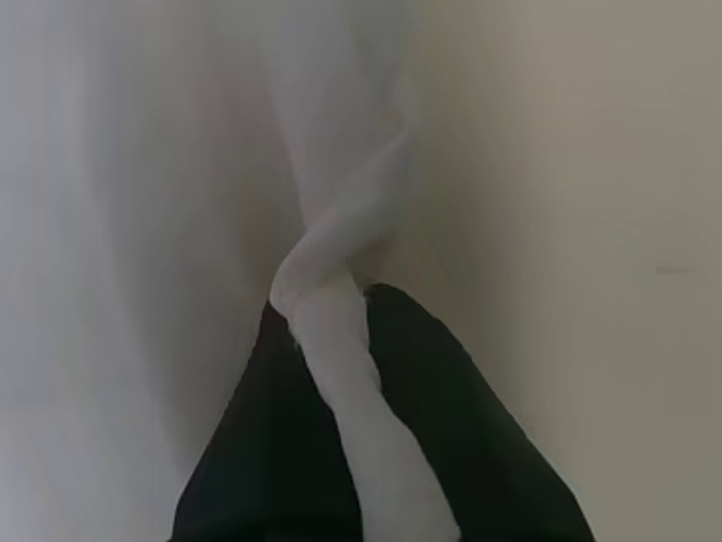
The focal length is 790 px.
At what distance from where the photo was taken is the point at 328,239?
8.3 centimetres

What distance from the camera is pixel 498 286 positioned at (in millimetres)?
99

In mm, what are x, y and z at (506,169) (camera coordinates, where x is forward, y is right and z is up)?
(99, 18, 12)

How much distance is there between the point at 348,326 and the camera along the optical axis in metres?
0.07

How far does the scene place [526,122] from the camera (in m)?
0.10

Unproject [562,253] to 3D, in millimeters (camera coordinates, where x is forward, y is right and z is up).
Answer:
(102, 25, 2)

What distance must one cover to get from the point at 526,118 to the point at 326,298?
41 millimetres

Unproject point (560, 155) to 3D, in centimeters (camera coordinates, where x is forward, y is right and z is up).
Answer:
(10.1, 2.5, 1.4)

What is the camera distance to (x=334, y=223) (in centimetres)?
8.5

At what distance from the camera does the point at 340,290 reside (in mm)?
75

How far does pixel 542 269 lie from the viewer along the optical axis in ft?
0.33

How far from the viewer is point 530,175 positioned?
0.10 metres

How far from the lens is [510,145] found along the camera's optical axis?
9.8 cm
